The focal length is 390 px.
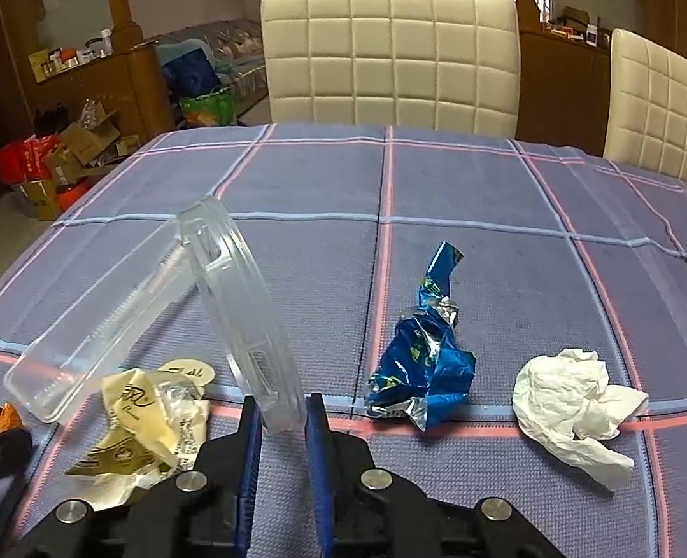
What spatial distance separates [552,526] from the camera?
0.411ft

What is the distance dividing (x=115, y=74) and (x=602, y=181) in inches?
91.58

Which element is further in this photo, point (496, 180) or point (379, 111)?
point (379, 111)

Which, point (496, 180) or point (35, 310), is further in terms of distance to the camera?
point (496, 180)

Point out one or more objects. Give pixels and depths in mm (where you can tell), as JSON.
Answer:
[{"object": "cream wrapper", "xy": [142, 429], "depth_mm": 132}, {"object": "clear round plastic lid", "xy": [240, 320]}]

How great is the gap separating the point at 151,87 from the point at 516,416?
2354 millimetres

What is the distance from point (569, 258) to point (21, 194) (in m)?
2.938

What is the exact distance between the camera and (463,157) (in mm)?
396

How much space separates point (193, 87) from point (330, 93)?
2.281 m

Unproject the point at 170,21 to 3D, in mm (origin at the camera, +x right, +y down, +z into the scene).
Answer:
(-1666, -2780, 3177)

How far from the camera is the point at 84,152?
5.950ft

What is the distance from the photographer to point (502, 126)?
1.801ft

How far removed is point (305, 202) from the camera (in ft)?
1.060

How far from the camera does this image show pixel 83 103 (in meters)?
1.832

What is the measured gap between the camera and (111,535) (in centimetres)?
5.4

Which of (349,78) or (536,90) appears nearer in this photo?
(349,78)

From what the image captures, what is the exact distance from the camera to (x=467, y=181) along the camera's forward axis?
351mm

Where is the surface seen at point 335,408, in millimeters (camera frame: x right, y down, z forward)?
(-3, 60, 176)
